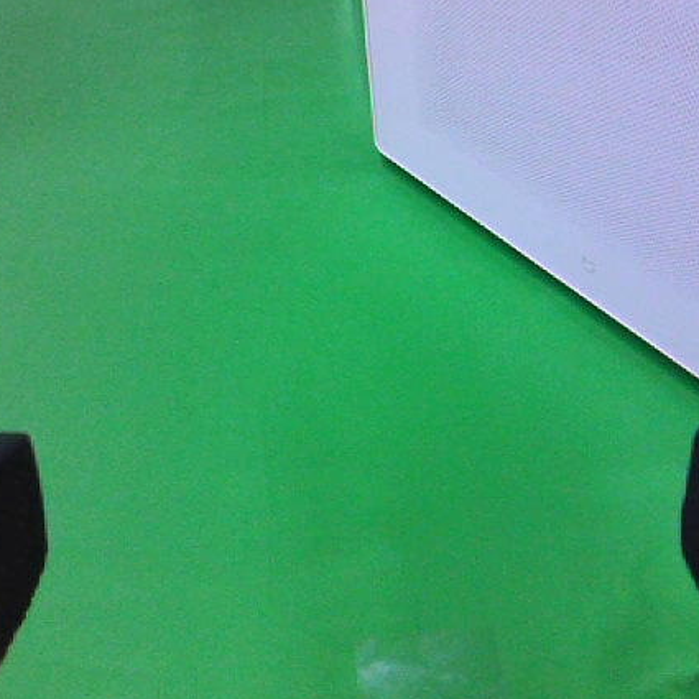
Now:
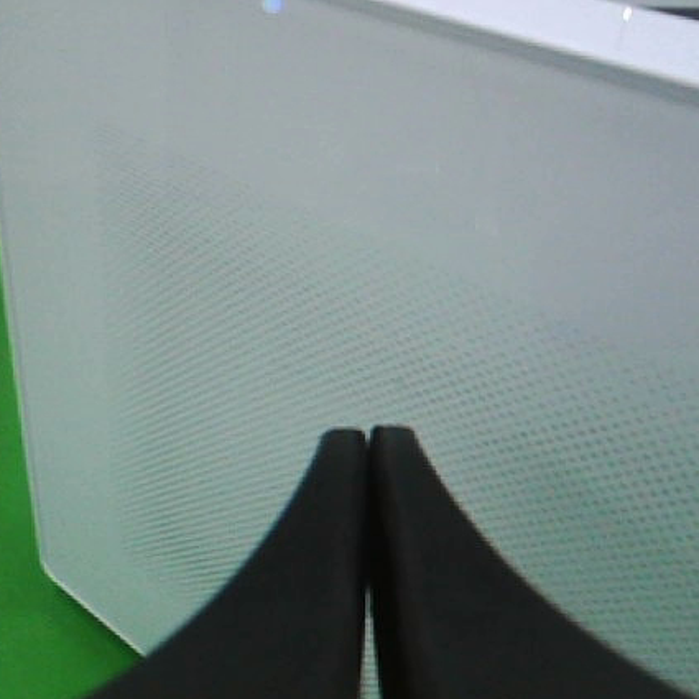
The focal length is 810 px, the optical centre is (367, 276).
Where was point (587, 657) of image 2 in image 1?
on the gripper
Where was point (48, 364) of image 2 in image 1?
out of view
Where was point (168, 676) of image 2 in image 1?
on the gripper
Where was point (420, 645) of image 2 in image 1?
on the gripper
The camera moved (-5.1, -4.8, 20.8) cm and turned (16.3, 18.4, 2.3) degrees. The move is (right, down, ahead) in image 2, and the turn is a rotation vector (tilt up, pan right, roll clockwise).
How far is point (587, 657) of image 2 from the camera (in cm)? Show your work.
Match in image 1: it moves with the camera, so can't triangulate
Depth ≈ 6.5 cm
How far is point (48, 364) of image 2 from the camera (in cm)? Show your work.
Match in image 1: out of view, so can't triangulate
Depth ≈ 23.8 cm
